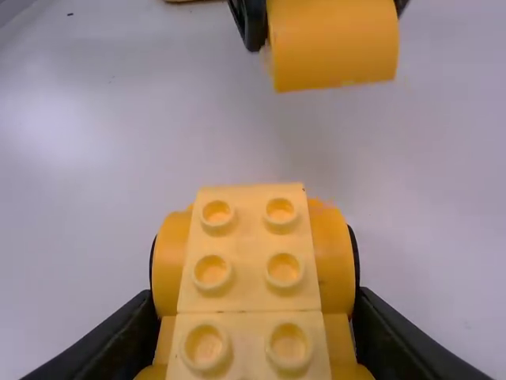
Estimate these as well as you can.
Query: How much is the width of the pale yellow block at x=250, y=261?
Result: 3.1 cm
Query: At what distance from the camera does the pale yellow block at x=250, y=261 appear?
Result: 7.3 cm
